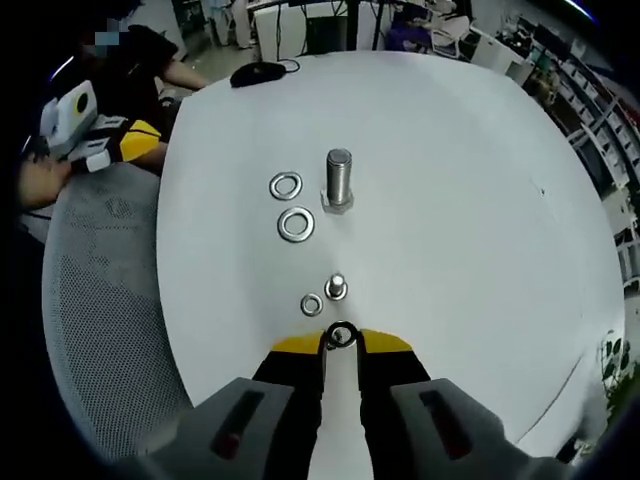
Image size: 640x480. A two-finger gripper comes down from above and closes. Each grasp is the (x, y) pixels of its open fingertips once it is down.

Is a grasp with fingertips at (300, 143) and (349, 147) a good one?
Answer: No

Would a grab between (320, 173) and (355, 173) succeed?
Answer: Yes

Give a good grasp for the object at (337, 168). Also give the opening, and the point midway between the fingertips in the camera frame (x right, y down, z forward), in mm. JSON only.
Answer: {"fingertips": [[309, 182], [365, 188]], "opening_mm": 49, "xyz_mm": [3, -45, 175]}

